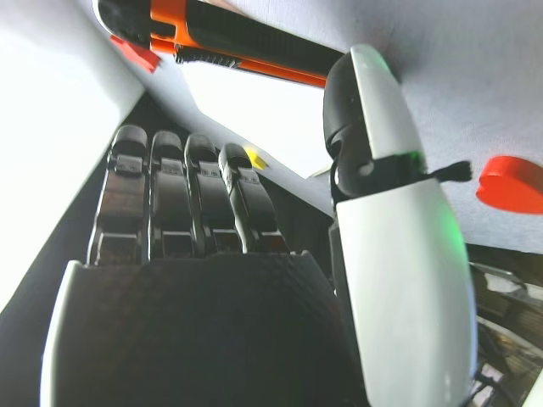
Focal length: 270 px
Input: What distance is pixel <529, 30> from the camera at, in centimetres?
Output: Looks like 10.1 centimetres.
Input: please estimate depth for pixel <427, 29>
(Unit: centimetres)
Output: Around 12.7 centimetres.
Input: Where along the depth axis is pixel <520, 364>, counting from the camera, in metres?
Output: Maybe 1.220 metres.
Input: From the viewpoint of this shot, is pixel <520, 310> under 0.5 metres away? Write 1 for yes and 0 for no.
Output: 0
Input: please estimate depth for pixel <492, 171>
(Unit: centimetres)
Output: Its depth is about 18.0 centimetres.
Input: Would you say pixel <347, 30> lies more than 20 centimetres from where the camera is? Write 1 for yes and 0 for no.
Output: 0
